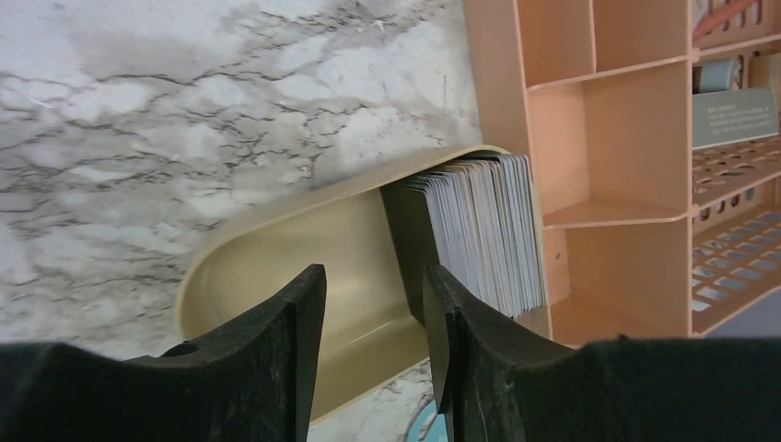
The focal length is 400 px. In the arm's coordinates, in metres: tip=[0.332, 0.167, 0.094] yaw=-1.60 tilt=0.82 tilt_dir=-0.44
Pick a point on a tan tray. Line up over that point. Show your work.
Tan tray: pixel (323, 227)
Going straight down, the gripper lands at: (324, 239)
Error right in the picture: about 0.000 m
Error up in the picture: about 0.007 m
Picture right, in the arm's axes = (cos(yaw), sin(yaw)) = (cos(-1.60), sin(-1.60)) = (-0.029, -1.000)
Picture up, in the arm's axes = (-sin(yaw), cos(yaw)) = (1.000, -0.029)
Move = error right * picture right + error up * picture up = 0.000 * (-0.029, -1.000) + 0.007 * (1.000, -0.029) = (0.007, 0.000) m
Target = tip + move = (0.332, 0.167) + (0.007, 0.000) = (0.339, 0.167) m
Distance to move = sqrt(0.007^2 + 0.000^2) = 0.007 m
Lined up before the move (within 0.02 m)? 0.007 < 0.02, so yes
